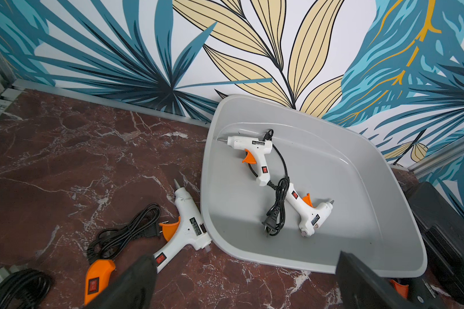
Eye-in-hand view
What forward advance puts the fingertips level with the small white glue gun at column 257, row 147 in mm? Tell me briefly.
325 millimetres in the pointing direction.
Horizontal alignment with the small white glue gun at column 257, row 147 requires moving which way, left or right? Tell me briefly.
Easy: right.
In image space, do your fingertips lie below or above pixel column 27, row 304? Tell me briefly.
In the image, the fingertips are above pixel column 27, row 304.
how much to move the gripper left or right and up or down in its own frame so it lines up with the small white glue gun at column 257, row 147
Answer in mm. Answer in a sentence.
Go 25 millimetres to the right and 96 millimetres down.
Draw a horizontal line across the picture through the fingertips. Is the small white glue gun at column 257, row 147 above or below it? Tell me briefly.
The small white glue gun at column 257, row 147 appears above the fingertips in the picture.
